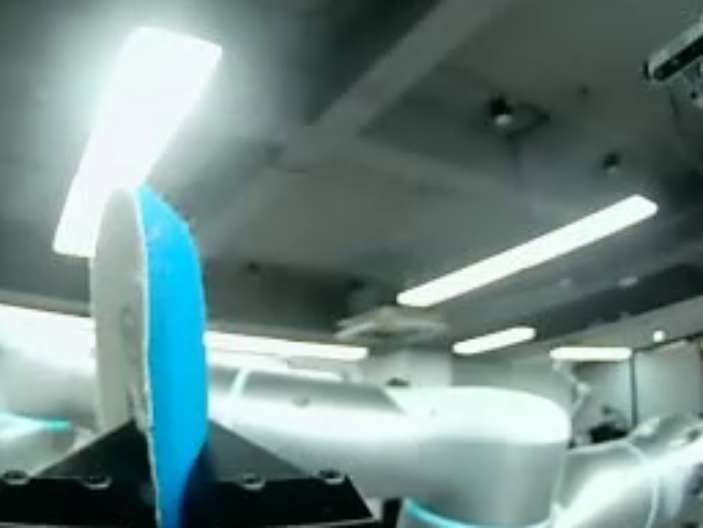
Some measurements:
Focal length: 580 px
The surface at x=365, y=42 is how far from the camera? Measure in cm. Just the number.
230
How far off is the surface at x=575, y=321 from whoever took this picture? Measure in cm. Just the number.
572
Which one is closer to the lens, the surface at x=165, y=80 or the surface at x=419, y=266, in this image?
surface at x=165, y=80
